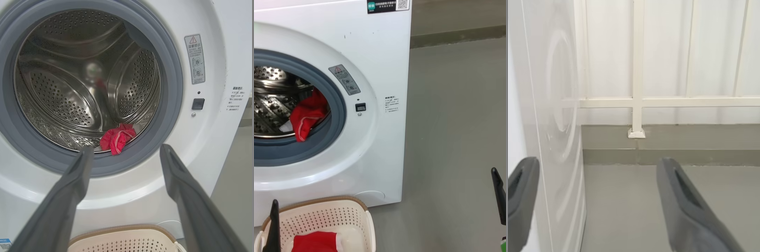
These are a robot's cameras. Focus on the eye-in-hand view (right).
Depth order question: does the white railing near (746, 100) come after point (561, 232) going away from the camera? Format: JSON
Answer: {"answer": true}
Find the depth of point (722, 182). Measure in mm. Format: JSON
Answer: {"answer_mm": 1164}
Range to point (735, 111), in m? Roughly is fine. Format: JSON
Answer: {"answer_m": 1.51}
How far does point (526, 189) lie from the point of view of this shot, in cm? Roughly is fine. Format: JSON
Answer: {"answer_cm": 9}
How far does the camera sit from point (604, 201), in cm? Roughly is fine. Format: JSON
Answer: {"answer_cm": 101}
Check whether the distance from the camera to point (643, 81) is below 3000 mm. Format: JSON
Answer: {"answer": true}
